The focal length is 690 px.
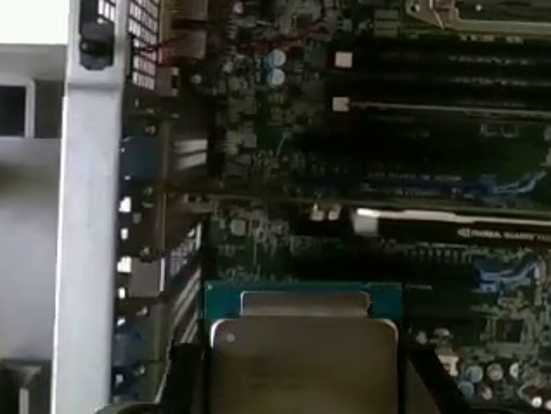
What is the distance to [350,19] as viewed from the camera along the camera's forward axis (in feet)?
1.08

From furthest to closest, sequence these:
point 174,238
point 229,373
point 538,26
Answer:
1. point 538,26
2. point 174,238
3. point 229,373

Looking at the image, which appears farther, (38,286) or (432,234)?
(38,286)

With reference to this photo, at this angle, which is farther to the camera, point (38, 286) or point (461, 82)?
point (38, 286)

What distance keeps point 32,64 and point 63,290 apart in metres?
0.20

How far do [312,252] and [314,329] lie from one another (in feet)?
0.60

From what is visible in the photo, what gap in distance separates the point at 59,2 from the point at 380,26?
0.17m

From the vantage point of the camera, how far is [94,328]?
0.19 meters

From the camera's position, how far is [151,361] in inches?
9.30

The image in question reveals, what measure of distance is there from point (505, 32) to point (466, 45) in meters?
0.02

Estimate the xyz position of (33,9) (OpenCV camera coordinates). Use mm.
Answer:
(-129, -105, 354)

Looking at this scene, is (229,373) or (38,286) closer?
(229,373)

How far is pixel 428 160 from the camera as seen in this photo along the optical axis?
33.5 cm

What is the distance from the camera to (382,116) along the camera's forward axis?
1.090 ft

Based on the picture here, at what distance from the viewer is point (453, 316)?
0.34 metres

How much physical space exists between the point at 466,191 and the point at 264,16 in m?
0.13

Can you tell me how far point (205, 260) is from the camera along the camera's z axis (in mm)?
344

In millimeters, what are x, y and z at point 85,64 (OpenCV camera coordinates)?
(-52, -39, 185)

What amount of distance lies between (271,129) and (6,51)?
0.485 feet

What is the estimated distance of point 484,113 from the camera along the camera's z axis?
1.084ft

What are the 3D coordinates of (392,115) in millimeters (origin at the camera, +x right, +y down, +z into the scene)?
(56, -45, 332)

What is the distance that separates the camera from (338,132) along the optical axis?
1.099ft

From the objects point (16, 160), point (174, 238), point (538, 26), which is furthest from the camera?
point (16, 160)
